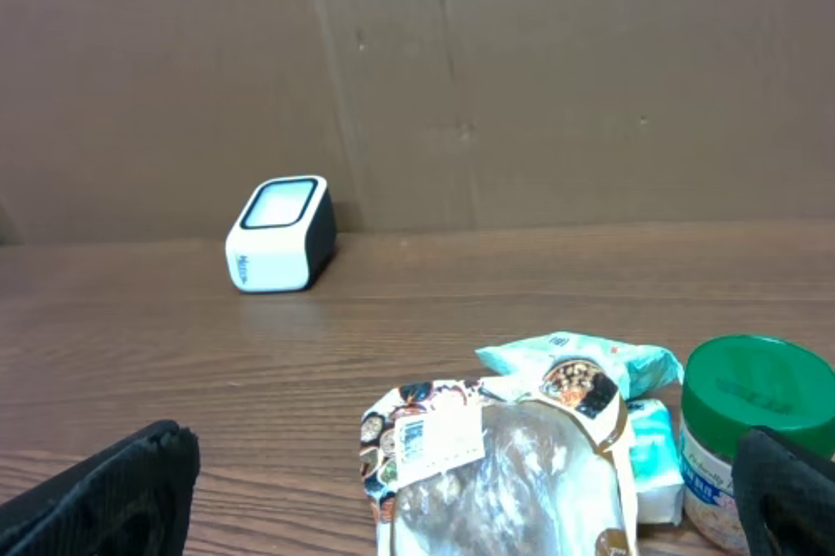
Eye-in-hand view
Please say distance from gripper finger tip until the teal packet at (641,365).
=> About 24.0cm.
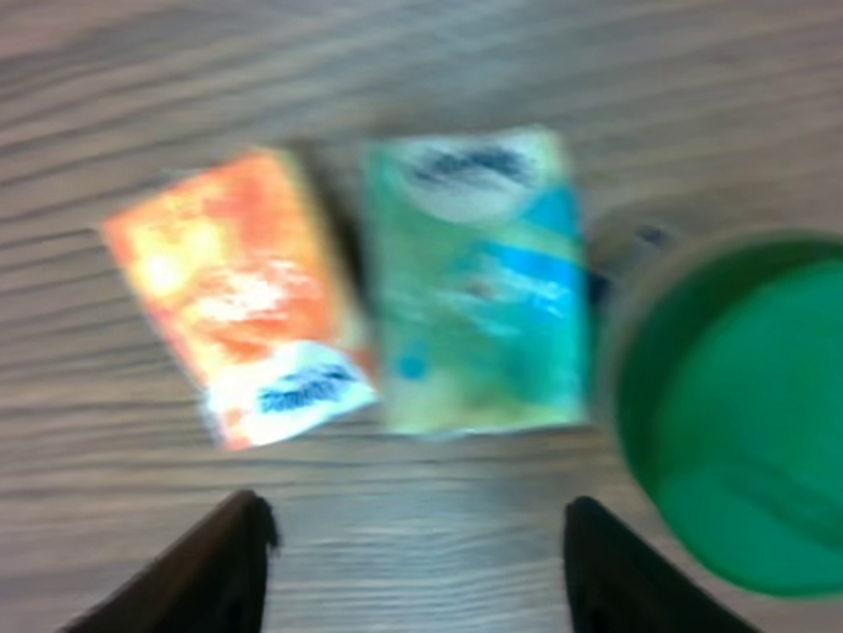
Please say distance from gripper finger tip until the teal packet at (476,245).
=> About 7.0cm.
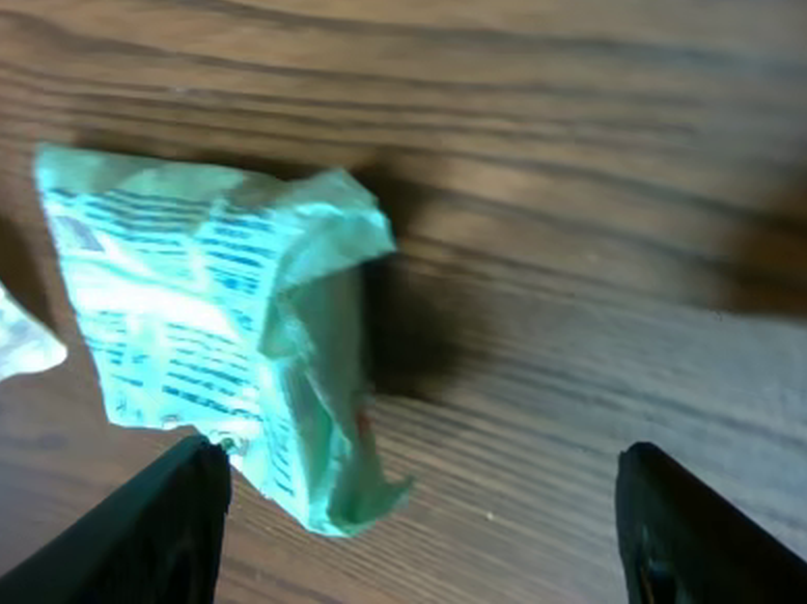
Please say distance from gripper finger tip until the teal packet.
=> About 6.2cm.
